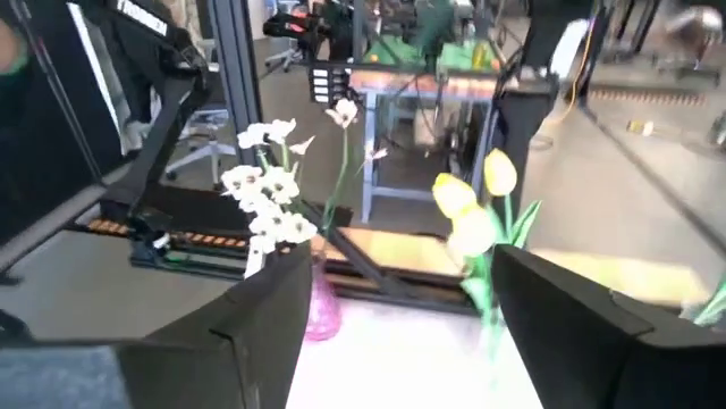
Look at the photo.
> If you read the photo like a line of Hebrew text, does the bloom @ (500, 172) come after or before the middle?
before
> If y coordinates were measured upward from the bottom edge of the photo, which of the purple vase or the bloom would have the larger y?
the bloom
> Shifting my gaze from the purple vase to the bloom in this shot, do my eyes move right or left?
right
